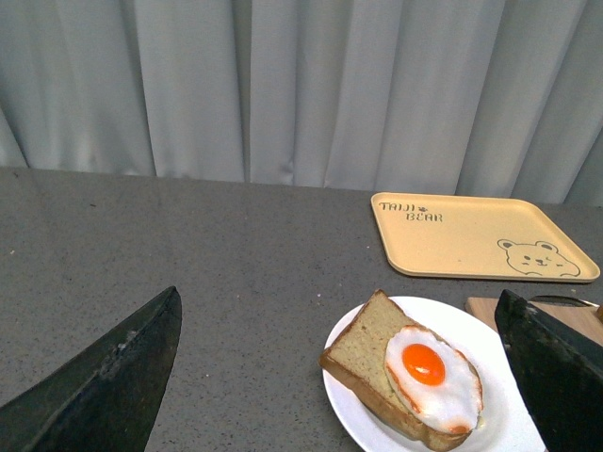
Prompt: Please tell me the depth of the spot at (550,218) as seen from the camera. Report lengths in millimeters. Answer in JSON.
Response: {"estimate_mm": 694}

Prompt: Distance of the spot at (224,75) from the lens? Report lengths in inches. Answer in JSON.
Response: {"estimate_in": 24.5}

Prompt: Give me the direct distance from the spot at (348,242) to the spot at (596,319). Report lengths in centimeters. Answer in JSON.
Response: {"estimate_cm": 33.0}

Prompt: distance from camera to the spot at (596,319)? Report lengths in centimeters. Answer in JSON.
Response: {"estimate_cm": 45.6}

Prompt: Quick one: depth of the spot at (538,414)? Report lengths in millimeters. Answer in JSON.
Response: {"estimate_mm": 83}

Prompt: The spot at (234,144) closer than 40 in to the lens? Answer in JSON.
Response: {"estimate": true}

